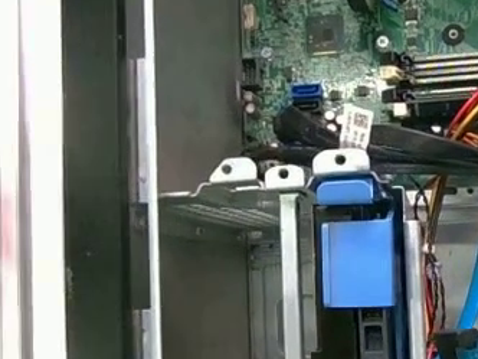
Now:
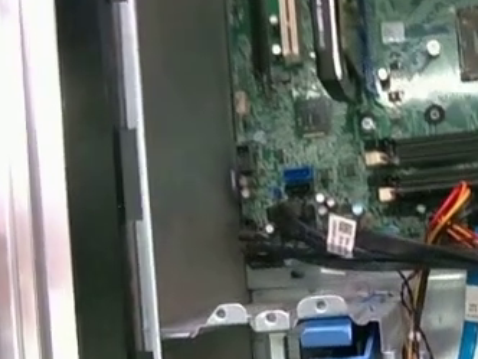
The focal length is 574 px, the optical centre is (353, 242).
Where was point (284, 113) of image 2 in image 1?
[294, 29]
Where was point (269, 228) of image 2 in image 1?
[274, 144]
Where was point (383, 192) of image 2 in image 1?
[398, 107]
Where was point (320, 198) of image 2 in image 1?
[329, 113]
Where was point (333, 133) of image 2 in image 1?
[345, 51]
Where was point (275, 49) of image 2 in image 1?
out of view
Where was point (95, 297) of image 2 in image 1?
[87, 137]
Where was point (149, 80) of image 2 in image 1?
out of view
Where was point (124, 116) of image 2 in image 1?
out of view
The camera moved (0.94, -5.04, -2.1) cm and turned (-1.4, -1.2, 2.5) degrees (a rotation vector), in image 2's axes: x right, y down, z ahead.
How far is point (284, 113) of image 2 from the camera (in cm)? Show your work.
Same point in image 1: (294, 29)
Lens distortion: small
With the camera's turn undone = (294, 29) rotated by (1.4, 1.2, -2.5) degrees = (296, 16)
Shift in y = 16 − 113 = -97 px
Pixels from centre = 16 − 242 = -226 px
Depth = (focal length × move down − pixels from centre × move ahead) ÷ shift = (574 × (-5.04) − (-226) × (-2.1)) ÷ (-97) = (-2892.96 − 474.6) ÷ (-97) = -3367.56 ÷ (-97) = 34.7 cm
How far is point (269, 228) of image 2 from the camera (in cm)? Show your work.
Same point in image 1: (274, 144)
Lens distortion: small
With the camera's turn undone = (274, 144) rotated by (1.4, 1.2, -2.5) degrees = (281, 133)
Shift in y = 133 − 228 = -95 px
Pixels from centre = 133 − 242 = -109 px
Depth = (focal length × move down − pixels from centre × move ahead) ÷ shift = (574 × (-5.04) − (-109) × (-2.1)) ÷ (-95) = (-2892.96 − 228.9) ÷ (-95) = -3121.86 ÷ (-95) = 32.9 cm
